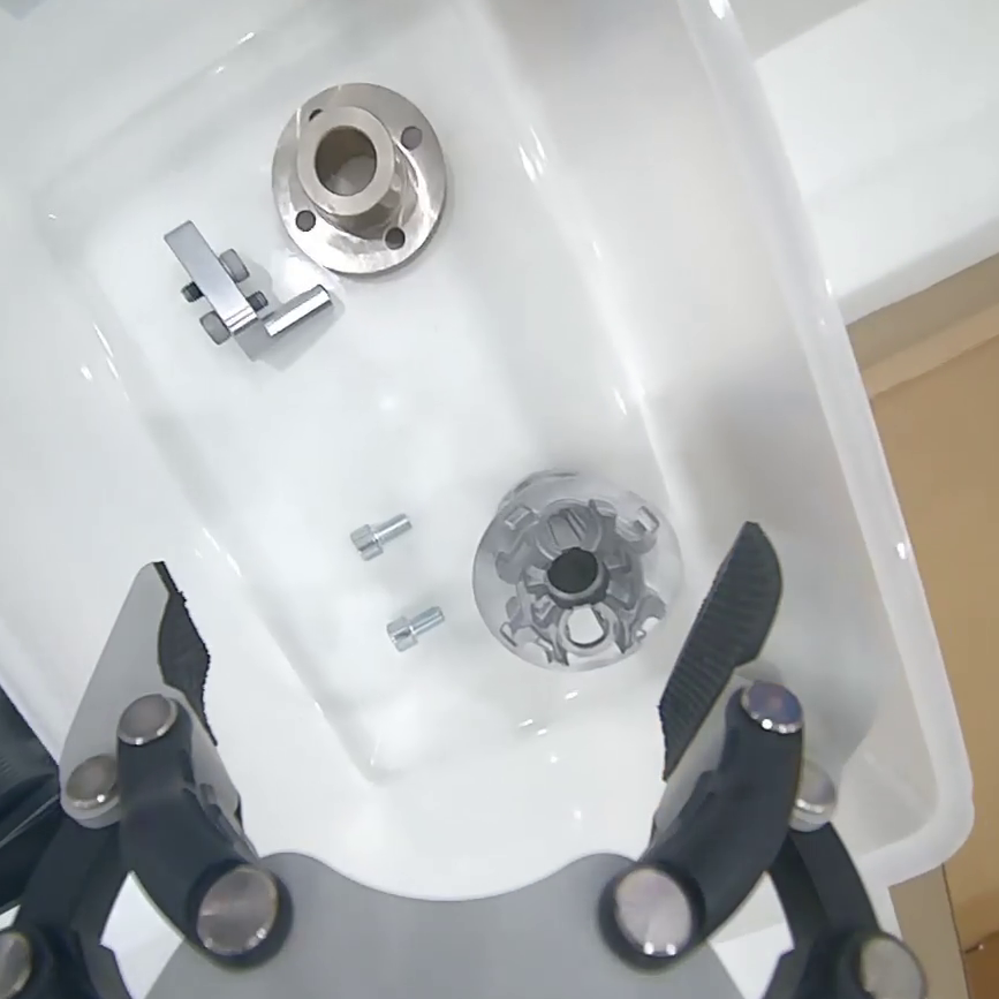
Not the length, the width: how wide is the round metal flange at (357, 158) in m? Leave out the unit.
0.057
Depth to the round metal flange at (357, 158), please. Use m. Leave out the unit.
0.172
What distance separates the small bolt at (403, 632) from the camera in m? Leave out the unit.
0.224
